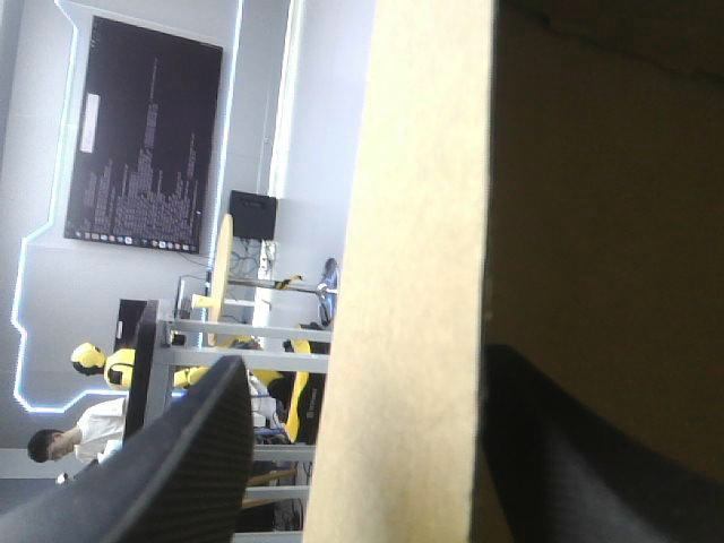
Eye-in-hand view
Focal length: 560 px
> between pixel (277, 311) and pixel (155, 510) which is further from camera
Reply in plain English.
Pixel (277, 311) is the farther one.
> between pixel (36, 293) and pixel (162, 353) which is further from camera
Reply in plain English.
Pixel (36, 293) is the farther one.
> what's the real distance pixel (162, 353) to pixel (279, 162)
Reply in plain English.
roughly 11 ft
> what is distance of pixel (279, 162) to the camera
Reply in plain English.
That's 15 ft.
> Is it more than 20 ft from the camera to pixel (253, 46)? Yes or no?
No
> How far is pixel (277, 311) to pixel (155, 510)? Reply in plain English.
They're about 13 ft apart.
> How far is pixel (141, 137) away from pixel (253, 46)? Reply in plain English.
Estimated: 4 ft.
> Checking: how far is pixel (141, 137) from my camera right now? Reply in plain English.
14 ft or so.
